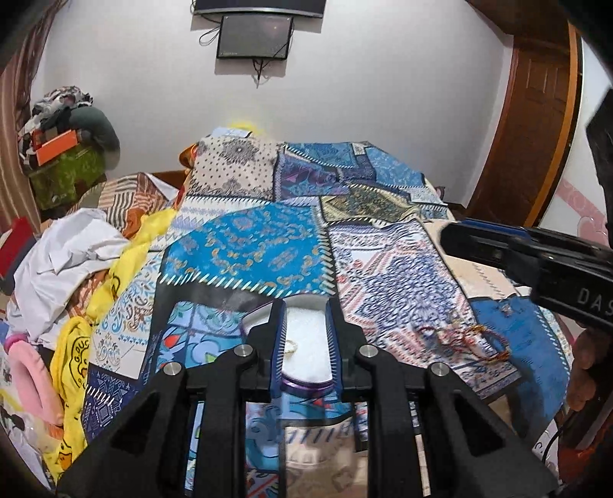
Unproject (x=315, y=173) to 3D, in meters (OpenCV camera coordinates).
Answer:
(0.024, -0.219, 0.682)

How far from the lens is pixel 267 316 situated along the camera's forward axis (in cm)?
21.9

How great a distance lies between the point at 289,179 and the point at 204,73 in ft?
3.447

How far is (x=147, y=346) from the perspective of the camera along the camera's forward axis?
0.668 feet

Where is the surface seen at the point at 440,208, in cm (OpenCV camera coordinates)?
(40.0, -11.6, 62.6)

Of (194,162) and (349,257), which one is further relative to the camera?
(194,162)

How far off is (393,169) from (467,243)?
74.3 centimetres

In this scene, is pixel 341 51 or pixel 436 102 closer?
pixel 341 51

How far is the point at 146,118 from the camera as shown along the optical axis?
105.4 centimetres

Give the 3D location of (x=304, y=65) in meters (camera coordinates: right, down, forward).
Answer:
(-0.021, -1.068, 1.089)

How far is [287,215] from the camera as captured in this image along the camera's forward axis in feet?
1.433

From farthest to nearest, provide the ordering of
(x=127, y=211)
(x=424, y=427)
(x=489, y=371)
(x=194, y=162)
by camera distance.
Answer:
(x=127, y=211)
(x=194, y=162)
(x=489, y=371)
(x=424, y=427)

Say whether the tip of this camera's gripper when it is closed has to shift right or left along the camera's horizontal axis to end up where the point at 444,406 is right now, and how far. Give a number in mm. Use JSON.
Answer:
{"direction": "right", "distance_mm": 41}

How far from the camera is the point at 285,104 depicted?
1.236m

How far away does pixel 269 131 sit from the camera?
1336 millimetres

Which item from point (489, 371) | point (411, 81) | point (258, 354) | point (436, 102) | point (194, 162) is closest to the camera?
point (258, 354)

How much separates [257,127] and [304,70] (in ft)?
1.529

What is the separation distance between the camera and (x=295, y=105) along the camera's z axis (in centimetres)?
125.2

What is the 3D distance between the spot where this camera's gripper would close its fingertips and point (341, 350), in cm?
5.2

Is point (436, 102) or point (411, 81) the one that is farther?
point (436, 102)

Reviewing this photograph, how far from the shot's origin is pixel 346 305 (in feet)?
0.898

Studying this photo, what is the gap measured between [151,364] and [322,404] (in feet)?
0.560

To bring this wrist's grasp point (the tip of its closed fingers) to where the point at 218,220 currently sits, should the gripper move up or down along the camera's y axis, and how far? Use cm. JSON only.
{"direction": "up", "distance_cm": 7.5}

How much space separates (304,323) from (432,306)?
0.142 metres

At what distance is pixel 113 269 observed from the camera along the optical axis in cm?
33.1

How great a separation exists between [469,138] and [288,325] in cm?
220.2

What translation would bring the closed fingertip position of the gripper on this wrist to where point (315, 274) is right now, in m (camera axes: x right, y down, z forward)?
(0.010, 0.000, 0.173)
